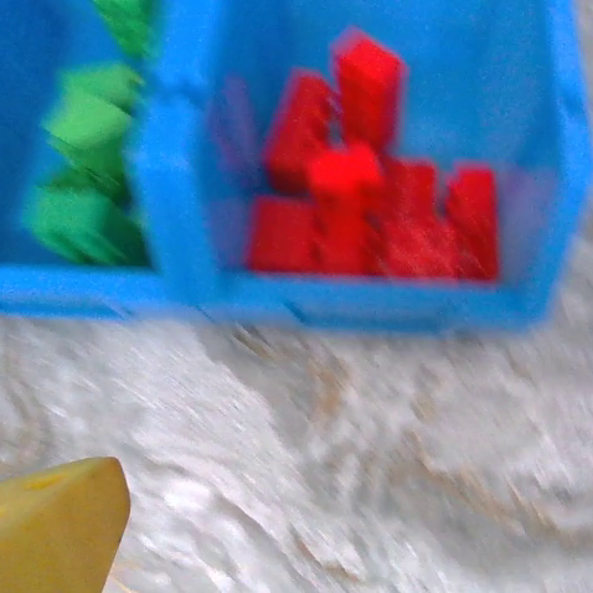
Only counting the approach direction, the red legos at (372, 209) is forward of the fingertip plane by 17.5 centimetres.
Viewed through the wrist-mounted camera, the red legos at (372, 209) is displaced vertically from the gripper's boresight by 0.6 centimetres up.
